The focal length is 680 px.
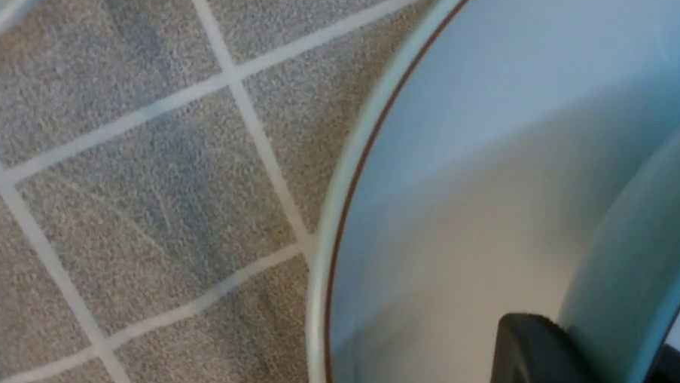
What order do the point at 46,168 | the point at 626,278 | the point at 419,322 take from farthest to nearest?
1. the point at 419,322
2. the point at 46,168
3. the point at 626,278

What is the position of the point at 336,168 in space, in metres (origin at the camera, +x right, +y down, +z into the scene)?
(-0.001, -0.004, 0.129)

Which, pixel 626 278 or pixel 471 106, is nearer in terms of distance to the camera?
pixel 626 278

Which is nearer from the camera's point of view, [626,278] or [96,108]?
[626,278]

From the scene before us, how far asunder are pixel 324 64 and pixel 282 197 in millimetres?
28

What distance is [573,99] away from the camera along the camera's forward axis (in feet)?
0.468

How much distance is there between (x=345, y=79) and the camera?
138 millimetres

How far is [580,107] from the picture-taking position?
14.3 centimetres

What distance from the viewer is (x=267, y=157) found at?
5.39 inches

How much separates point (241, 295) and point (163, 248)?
0.020 metres

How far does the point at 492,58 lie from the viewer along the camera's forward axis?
0.440 ft

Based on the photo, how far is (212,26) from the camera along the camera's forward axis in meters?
0.129

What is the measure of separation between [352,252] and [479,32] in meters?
0.048

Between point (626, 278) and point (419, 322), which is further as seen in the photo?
point (419, 322)

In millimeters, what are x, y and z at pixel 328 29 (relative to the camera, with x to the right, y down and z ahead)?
(-2, -32, 136)

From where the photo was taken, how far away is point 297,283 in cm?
14.4

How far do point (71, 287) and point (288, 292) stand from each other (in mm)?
44

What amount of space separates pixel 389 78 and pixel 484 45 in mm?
21

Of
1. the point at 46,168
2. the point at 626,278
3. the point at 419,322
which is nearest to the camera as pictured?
the point at 626,278

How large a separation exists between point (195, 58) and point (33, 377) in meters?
0.070

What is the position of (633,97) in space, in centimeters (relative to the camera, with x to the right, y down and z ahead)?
(6.1, -1.9, 14.7)

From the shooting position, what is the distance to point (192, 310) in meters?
0.136

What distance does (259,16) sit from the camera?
0.131 m
